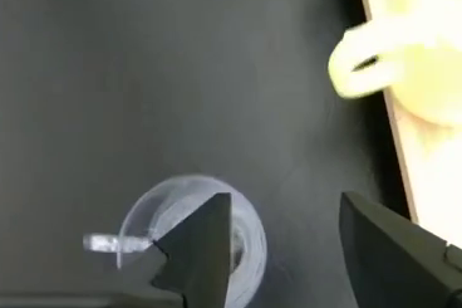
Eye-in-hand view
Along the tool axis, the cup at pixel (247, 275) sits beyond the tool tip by 11.9 cm.
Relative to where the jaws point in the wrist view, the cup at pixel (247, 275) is 11.9 cm down.
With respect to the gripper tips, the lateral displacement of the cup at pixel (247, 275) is 1.0 cm left.
